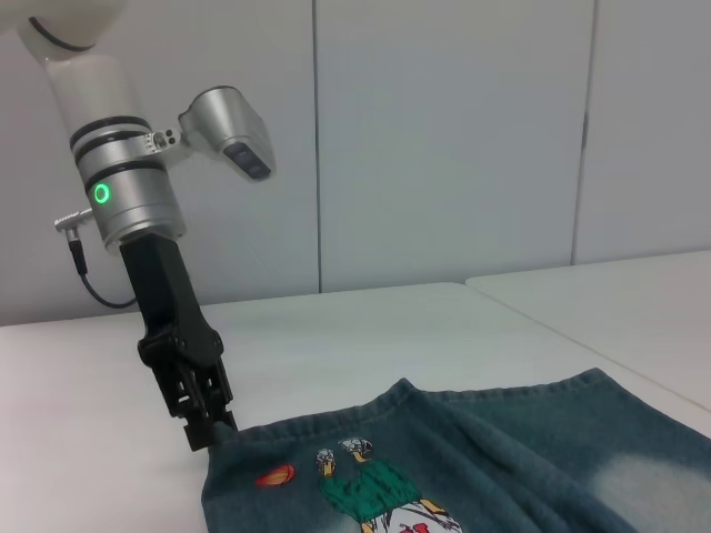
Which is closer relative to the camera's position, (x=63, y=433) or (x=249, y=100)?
(x=63, y=433)

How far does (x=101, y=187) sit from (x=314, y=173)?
0.41 metres

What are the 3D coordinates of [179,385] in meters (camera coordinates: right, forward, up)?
(-0.123, 0.453, -0.079)

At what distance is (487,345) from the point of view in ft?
2.28

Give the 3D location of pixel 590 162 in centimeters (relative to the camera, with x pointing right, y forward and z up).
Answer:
(32.5, 96.7, 15.1)

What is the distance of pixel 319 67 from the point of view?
32.02 inches

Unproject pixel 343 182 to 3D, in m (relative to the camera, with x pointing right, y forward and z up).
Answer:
(-0.024, 0.862, 0.110)

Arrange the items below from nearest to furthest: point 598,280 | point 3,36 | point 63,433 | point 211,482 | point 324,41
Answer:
1. point 211,482
2. point 63,433
3. point 3,36
4. point 324,41
5. point 598,280

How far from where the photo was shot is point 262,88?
0.80 m

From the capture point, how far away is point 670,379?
615 mm

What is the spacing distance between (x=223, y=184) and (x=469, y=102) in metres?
0.34

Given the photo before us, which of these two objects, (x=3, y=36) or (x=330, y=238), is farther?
(x=330, y=238)

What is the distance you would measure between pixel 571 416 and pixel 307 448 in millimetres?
211

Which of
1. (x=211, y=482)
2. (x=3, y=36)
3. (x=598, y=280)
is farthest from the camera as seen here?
(x=598, y=280)

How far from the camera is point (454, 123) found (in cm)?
88.6

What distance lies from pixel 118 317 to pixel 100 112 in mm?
381

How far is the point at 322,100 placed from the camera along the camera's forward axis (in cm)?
82.6

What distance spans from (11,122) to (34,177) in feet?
0.20

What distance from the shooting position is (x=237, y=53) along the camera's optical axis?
781mm

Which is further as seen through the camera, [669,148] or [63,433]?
[669,148]

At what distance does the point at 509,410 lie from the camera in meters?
0.55

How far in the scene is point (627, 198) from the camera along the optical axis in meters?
1.00

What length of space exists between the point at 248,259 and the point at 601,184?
20.49 inches
